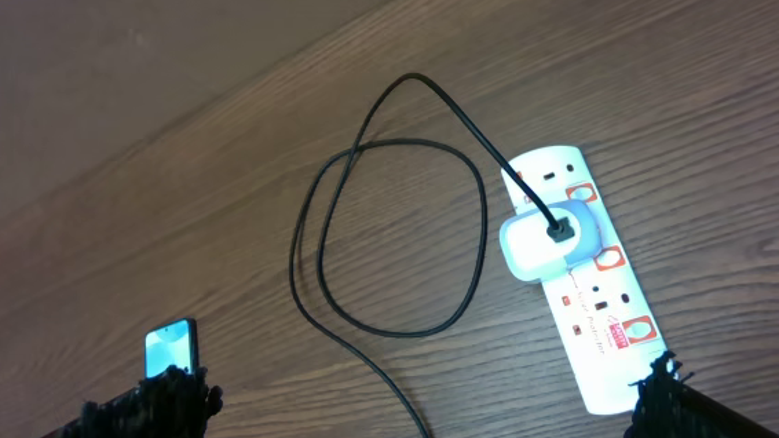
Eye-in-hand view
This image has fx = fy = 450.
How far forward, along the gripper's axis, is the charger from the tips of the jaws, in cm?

Approx. 21.5 cm.

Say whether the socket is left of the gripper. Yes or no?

No.

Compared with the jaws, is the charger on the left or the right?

Right.

